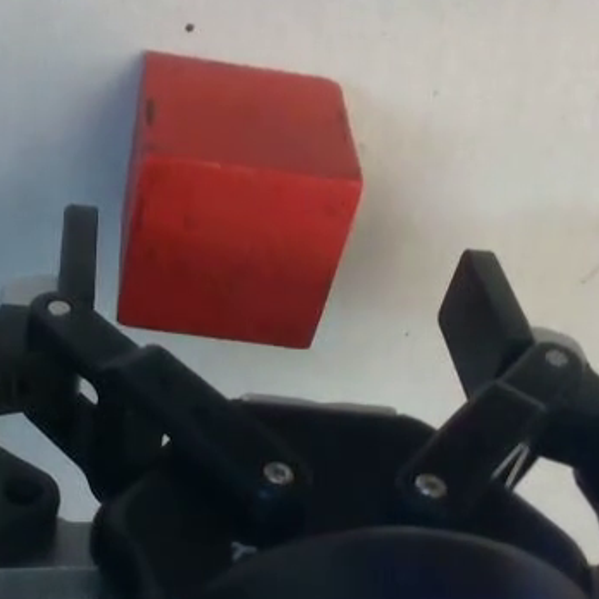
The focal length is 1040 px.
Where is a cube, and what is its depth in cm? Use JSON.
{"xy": [243, 179], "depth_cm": 22.9}
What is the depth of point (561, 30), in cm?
25.6
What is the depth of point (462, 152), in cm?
27.9
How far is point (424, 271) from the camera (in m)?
0.306
